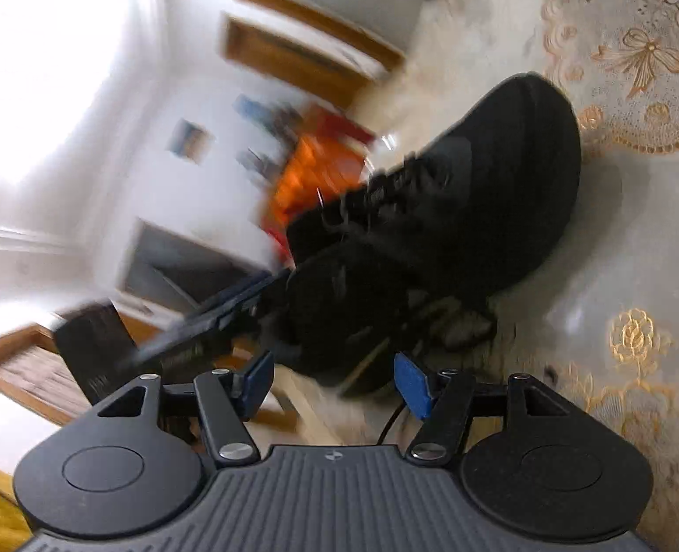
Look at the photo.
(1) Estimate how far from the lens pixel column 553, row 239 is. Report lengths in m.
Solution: 0.17
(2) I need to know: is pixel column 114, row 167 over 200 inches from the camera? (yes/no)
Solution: No.
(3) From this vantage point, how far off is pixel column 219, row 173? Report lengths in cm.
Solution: 382
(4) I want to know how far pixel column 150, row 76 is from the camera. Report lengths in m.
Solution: 3.06
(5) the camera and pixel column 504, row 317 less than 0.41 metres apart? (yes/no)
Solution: Yes.
